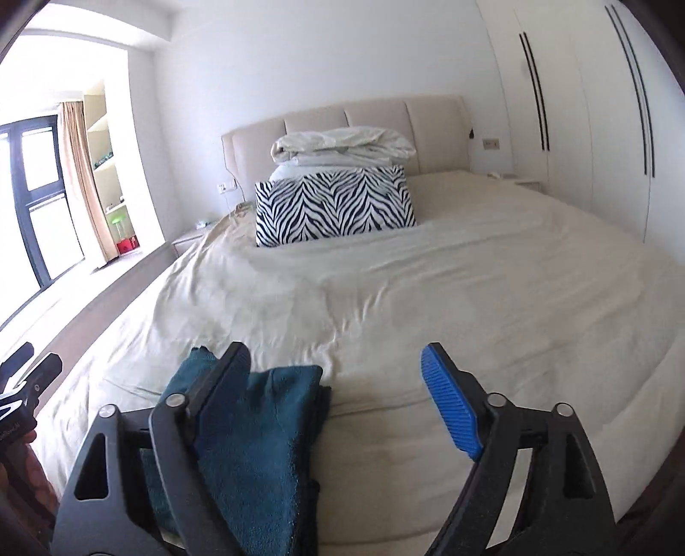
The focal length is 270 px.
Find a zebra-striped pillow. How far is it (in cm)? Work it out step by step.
Pixel: (350, 201)
Edge pixels: (256, 215), (409, 193)
Size in the image = √((409 - 256)² + (215 - 193)²) = 155 px
Actual size ≈ 62.5 cm
Distance = focal length · actual size / size in the image = 270 · 62.5 / 155 = 108.9 cm
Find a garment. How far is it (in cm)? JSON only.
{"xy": [253, 441], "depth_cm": 24.3}
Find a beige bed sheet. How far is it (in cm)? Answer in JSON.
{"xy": [538, 298], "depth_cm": 41.4}
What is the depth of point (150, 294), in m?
0.780
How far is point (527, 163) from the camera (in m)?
1.758
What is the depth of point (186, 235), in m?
2.129
